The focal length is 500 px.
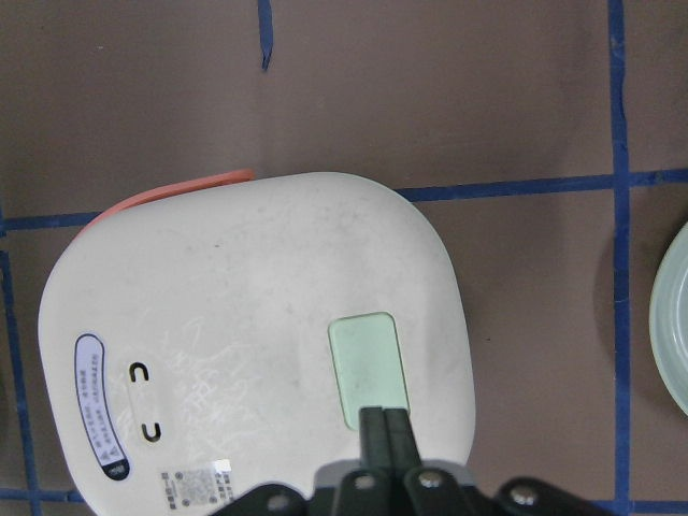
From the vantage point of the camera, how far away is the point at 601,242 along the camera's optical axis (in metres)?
0.35

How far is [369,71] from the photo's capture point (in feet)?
1.18

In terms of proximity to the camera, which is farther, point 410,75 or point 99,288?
point 410,75

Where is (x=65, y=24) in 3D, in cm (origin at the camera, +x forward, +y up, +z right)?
(38.7, 18.1, -22.4)

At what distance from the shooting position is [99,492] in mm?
211

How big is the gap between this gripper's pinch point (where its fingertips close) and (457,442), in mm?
51

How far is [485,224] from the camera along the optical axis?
1.179ft

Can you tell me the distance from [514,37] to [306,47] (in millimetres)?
147

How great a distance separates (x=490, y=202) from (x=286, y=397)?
0.23 m

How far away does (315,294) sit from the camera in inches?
7.46

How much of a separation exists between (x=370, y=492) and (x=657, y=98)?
34.4 centimetres

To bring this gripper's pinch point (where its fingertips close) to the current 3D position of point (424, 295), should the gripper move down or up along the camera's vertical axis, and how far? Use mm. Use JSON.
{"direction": "up", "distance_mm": 45}

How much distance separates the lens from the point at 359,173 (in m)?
0.37

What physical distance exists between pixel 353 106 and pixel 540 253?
17.2cm

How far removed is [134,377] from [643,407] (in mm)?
343

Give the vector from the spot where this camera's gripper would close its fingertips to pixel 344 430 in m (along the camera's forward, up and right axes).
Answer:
(0.034, -0.009, -0.013)

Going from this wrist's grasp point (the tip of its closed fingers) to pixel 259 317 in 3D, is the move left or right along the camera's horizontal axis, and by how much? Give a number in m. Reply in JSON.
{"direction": "left", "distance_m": 0.046}

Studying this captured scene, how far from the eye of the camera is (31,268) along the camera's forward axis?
40.7 cm

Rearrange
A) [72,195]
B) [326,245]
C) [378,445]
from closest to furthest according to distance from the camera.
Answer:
[378,445] → [326,245] → [72,195]

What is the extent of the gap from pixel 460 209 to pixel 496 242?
0.115 ft

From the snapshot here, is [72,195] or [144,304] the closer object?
[144,304]

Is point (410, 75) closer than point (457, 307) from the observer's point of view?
No

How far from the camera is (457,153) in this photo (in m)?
0.36

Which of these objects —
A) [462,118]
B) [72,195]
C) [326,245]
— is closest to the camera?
[326,245]

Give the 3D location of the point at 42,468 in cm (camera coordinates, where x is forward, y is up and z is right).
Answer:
(42.3, -18.3, -26.4)

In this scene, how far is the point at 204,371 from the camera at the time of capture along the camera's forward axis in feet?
0.65

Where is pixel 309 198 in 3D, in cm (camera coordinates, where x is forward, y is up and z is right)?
(19.2, 2.2, -1.6)
